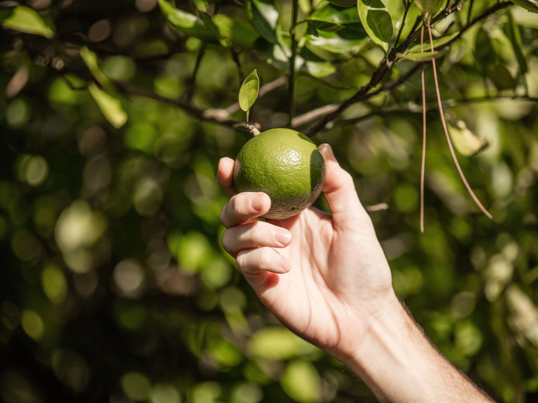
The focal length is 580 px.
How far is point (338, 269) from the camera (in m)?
0.520
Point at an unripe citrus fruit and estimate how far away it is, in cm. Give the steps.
Location: (280, 170)
Endpoints: (242, 147), (318, 194)
Size in pixels = sqrt((318 - 242)^2 + (194 - 147)^2) = 89 px
True size: about 6.5 cm
Depth = focal length * true size / size in pixels = 580 * 6.5 / 89 = 42.4 cm
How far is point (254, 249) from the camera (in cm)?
44.0
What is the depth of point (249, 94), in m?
0.387
